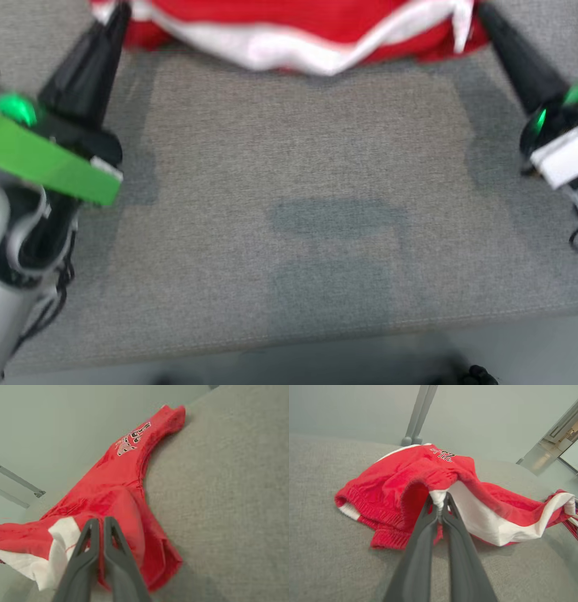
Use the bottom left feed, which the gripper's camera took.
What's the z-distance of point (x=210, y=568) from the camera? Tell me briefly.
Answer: Depth: 6.3 inches.
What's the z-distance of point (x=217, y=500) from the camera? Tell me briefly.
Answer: Depth: 7.5 inches.
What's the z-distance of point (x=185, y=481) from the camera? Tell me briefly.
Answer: Depth: 9.0 inches.
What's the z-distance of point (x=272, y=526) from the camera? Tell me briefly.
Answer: Depth: 6.0 inches.
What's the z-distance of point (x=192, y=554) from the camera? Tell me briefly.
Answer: Depth: 6.8 inches.
